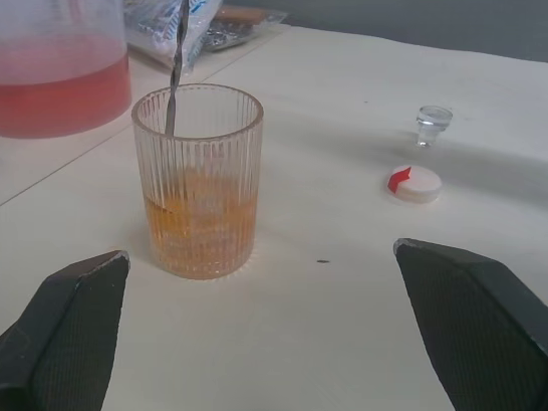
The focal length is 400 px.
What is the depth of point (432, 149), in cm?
35.4
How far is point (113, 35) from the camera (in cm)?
37.8
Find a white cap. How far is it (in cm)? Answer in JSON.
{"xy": [415, 184], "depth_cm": 29.7}
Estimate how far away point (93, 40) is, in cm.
35.6
